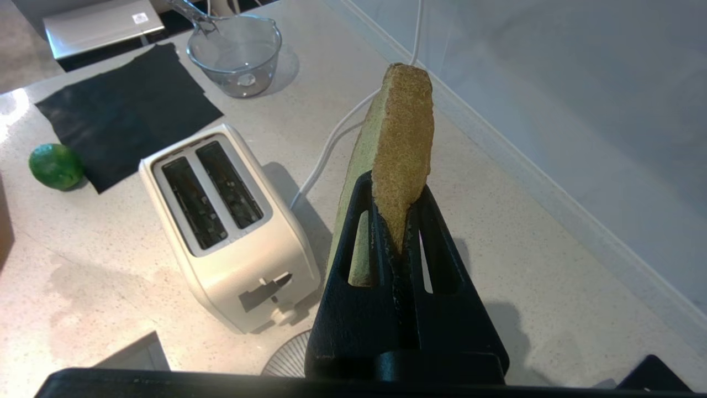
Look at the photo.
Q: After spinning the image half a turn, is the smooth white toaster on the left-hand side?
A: no
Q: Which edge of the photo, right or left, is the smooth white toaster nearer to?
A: left
